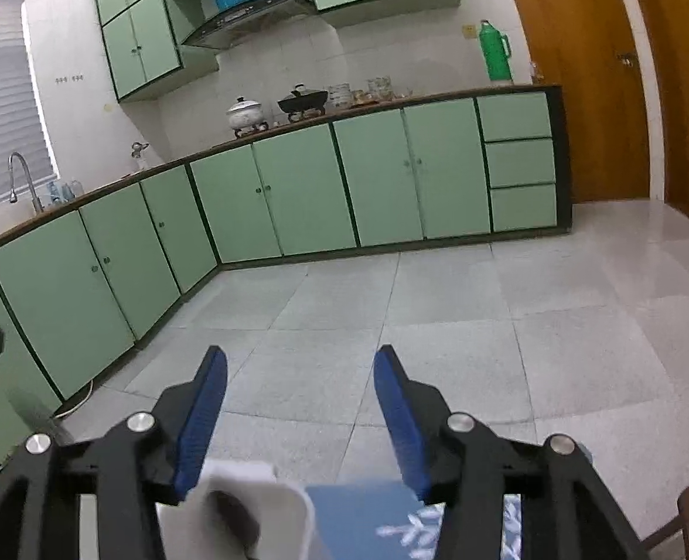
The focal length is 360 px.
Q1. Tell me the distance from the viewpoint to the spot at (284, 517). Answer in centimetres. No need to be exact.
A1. approximately 12 centimetres

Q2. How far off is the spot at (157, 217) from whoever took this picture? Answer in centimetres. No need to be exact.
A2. approximately 172 centimetres

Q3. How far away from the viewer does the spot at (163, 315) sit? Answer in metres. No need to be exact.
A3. approximately 1.72 metres

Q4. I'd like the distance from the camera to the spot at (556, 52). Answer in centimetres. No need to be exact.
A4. approximately 162 centimetres

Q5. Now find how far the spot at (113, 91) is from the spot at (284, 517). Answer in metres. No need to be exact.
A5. approximately 2.79 metres

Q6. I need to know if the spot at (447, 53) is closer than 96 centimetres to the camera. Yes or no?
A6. no

